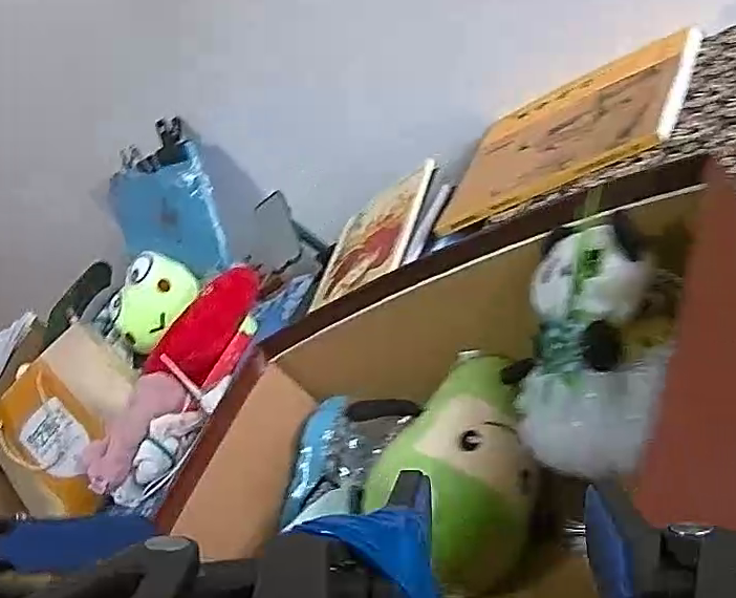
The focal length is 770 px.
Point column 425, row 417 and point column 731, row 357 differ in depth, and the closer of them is point column 731, row 357.
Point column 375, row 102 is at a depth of 902 millimeters.
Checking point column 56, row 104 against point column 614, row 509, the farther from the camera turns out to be point column 56, row 104.
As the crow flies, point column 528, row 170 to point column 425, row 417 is 379 millimeters.
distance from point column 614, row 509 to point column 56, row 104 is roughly 1269 millimeters
